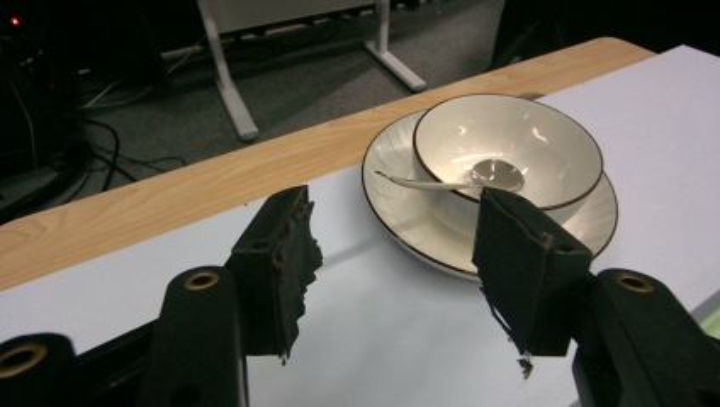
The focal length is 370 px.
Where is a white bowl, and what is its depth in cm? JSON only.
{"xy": [478, 128], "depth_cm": 27.3}
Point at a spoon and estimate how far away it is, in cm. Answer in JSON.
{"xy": [493, 173], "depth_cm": 27.1}
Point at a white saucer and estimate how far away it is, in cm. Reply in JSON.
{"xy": [433, 241], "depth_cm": 25.8}
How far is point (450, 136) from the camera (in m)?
0.269
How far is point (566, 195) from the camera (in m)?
0.224
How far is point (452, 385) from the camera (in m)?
0.203
